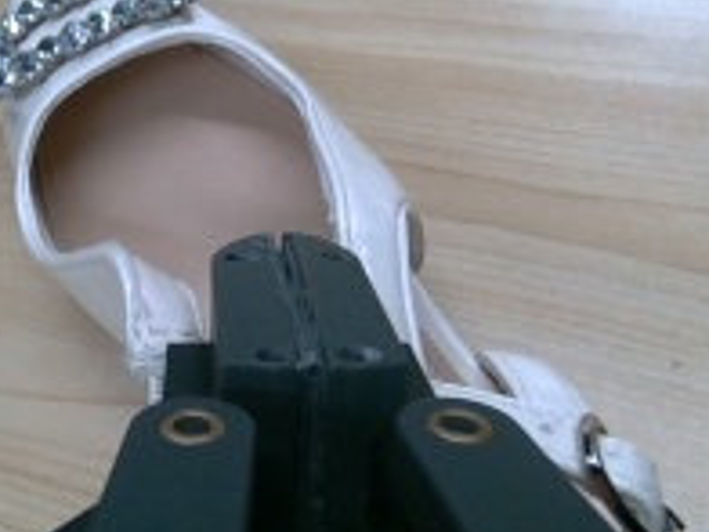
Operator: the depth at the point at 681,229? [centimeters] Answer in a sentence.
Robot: The z-distance from the camera to the point at 681,229 is 18.9 cm.
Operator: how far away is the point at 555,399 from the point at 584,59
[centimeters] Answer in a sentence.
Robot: A straight line from the point at 584,59 to the point at 555,399 would be 9.5 cm long.
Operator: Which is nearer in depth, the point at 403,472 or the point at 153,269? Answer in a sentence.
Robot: Of the point at 403,472 and the point at 153,269, the one in front from the camera's view is the point at 403,472.
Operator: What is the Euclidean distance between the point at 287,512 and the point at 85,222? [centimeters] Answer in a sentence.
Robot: From the point at 287,512 to the point at 85,222 it is 11.5 cm.
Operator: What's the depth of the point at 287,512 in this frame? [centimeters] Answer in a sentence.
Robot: The distance from the camera to the point at 287,512 comes out to 8.4 cm.
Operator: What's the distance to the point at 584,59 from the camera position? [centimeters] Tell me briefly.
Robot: The depth of the point at 584,59 is 21.2 cm.
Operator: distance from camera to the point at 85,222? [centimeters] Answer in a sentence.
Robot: From the lens, the point at 85,222 is about 17.8 cm away.
